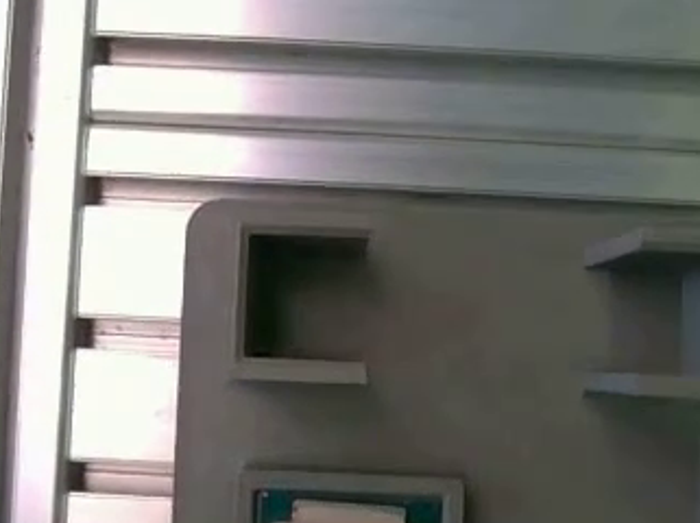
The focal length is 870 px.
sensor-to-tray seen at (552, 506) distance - 23.2 cm
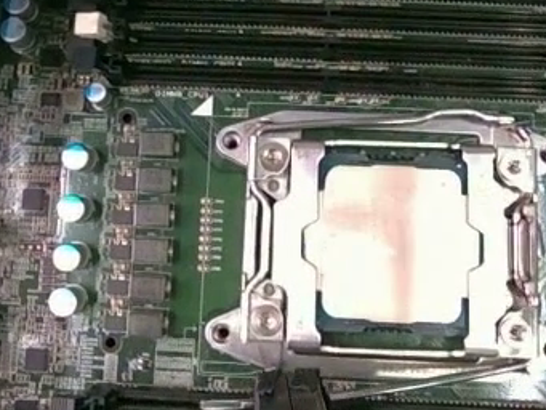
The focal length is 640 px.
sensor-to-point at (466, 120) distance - 18.9 cm
